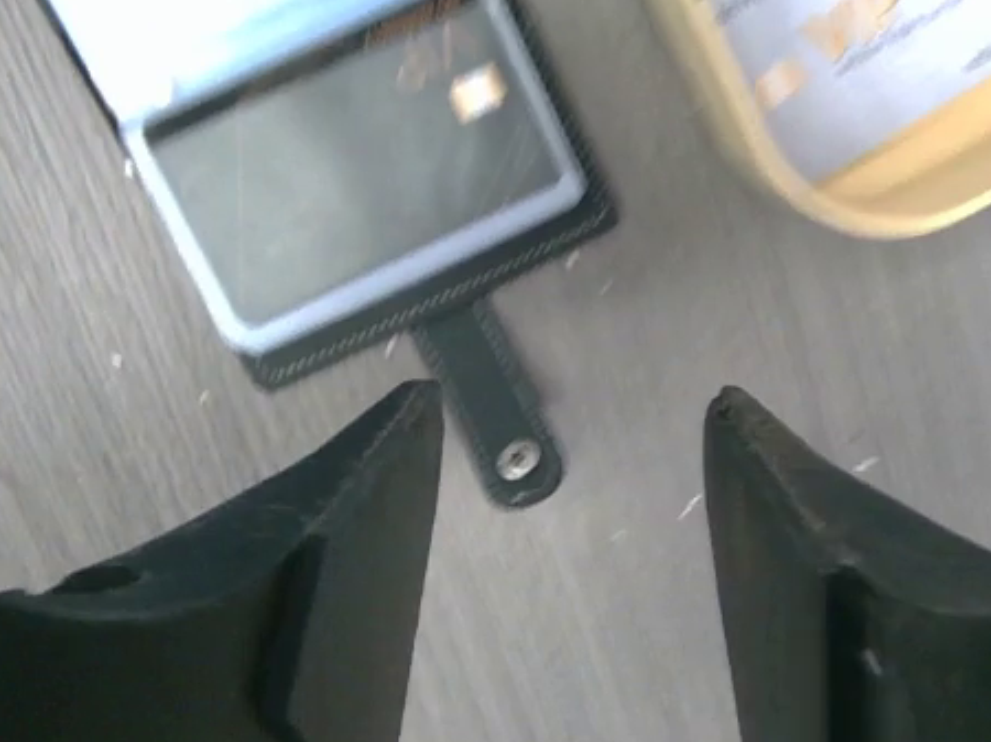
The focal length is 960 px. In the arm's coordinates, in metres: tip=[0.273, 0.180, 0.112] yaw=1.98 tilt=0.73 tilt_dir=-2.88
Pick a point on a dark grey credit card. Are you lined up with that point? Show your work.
Dark grey credit card: pixel (368, 179)
Spot straight below the gripper: (519, 300)
Gap right in the image ≈ -0.036 m
Gap up in the image ≈ 0.032 m
Image right, in the arm's axes = (cos(yaw), sin(yaw)) = (cos(1.98), sin(1.98)) = (-0.398, 0.917)
Image up, in the arm's axes = (-sin(yaw), cos(yaw)) = (-0.917, -0.398)
Move = gap right × image right + gap up × image up = -0.036 × (-0.398, 0.917) + 0.032 × (-0.917, -0.398) = (-0.015, -0.046) m
New position = tip + move = (0.273, 0.180) + (-0.015, -0.046) = (0.258, 0.134) m
Length of the move = √((-0.015)² + (-0.046)²) = 0.048 m
Lined up (within 0.02 m)? 0.048 ≥ 0.02, so no
